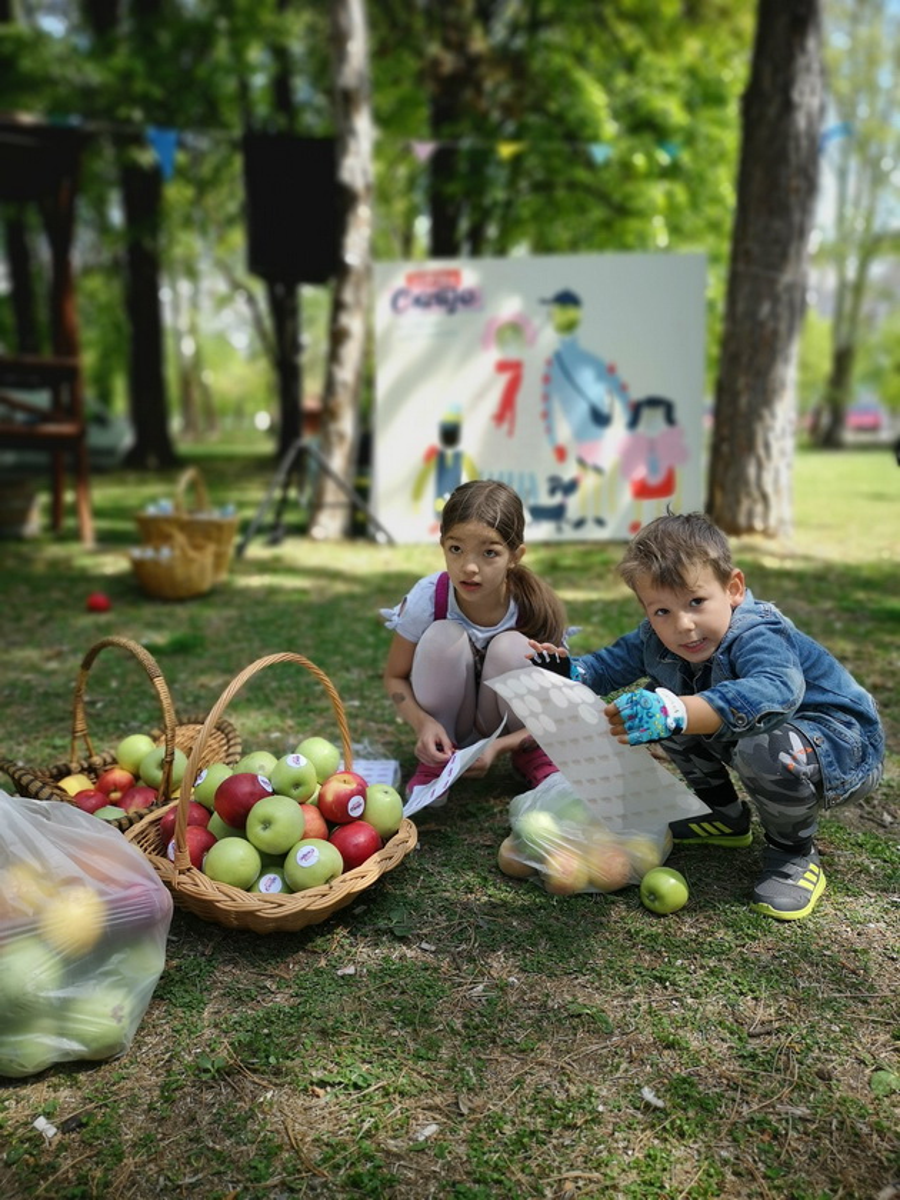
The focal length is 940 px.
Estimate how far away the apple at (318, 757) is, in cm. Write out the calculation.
Edges: (307, 738), (333, 774)
True size: about 12.5 cm
Size in pixels = sqrt((333 - 307)^2 + (774 - 738)^2) = 44 px
Distance = focal length * true size / size in pixels = 940 * 12.5 / 44 = 267.0 cm
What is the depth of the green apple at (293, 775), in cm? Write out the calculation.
Edges: (297, 753), (297, 802)
True size: about 12.7 cm
Size in pixels = 802 - 753 = 49 px
Distance = focal length * true size / size in pixels = 940 * 12.7 / 49 = 243.6 cm
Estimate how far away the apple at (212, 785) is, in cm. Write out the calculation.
Edges: (222, 762), (200, 804)
True size: about 12.5 cm
Size in pixels = sqrt((222 - 200)^2 + (804 - 762)^2) = 47 px
Distance = focal length * true size / size in pixels = 940 * 12.5 / 47 = 250.0 cm
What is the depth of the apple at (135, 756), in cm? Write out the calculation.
Edges: (145, 734), (124, 769)
True size: about 12.4 cm
Size in pixels = sqrt((145 - 124)^2 + (769 - 734)^2) = 41 px
Distance = focal length * true size / size in pixels = 940 * 12.4 / 41 = 284.3 cm
